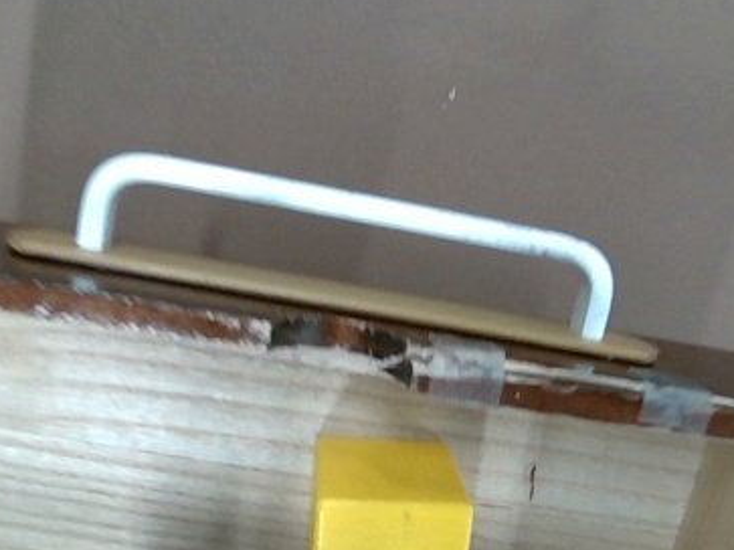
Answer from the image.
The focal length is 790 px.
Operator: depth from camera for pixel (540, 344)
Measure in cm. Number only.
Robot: 23.9
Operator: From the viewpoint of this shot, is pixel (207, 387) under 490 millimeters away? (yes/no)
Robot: Yes
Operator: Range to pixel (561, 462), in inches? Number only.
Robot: 11.5
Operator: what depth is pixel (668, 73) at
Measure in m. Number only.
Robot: 0.377
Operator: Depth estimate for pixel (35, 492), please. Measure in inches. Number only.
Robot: 11.0
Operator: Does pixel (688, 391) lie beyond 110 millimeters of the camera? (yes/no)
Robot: Yes
